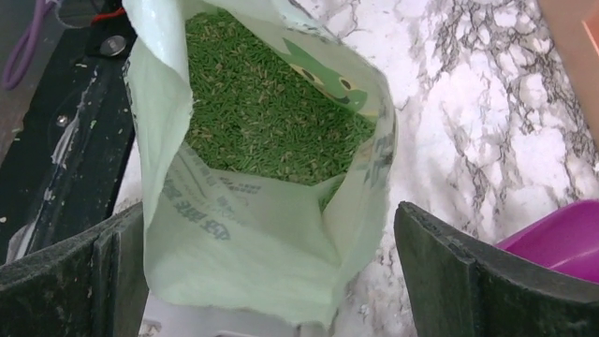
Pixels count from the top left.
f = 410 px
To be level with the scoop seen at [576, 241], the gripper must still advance 39 millimeters.
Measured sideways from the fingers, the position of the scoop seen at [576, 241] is 182 millimeters right.
